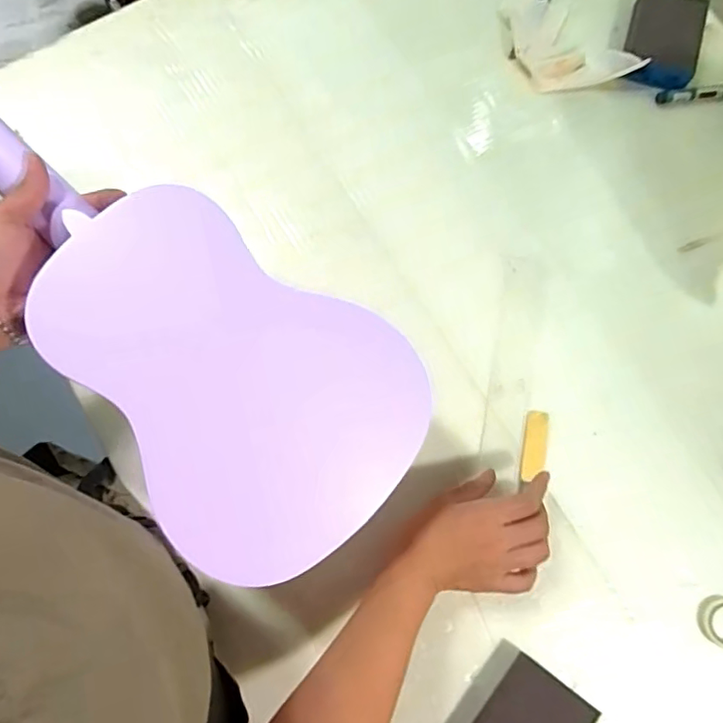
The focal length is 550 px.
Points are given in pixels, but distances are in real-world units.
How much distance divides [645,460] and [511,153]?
324 mm

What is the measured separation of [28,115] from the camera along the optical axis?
22.66 inches

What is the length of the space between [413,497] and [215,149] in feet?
1.32

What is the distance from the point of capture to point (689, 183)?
55.9 cm

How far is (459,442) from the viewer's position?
0.51 m

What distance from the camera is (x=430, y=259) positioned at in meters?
0.55

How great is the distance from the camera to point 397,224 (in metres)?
0.55

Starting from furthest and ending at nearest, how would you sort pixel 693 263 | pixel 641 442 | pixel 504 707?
pixel 693 263 → pixel 641 442 → pixel 504 707

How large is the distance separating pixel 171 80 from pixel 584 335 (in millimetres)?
498

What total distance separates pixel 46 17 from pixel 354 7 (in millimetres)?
549

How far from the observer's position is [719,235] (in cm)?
56.9

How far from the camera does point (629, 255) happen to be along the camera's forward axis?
21.62 inches

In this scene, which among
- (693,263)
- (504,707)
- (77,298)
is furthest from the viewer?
(693,263)

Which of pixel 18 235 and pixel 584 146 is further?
pixel 584 146

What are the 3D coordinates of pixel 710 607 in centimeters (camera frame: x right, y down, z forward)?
(30.1, 21.3, 48.2)

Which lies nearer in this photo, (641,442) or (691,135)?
(641,442)

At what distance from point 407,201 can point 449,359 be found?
0.532ft

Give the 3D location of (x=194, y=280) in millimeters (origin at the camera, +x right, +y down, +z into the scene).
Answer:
(-113, -54, 371)

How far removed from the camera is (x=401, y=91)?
0.58 m

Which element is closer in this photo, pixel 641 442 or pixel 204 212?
pixel 204 212

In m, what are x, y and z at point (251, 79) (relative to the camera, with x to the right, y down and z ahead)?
(-0.118, -0.298, 0.601)

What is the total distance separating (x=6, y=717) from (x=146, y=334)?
24.7 cm

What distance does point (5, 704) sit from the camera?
15.8cm
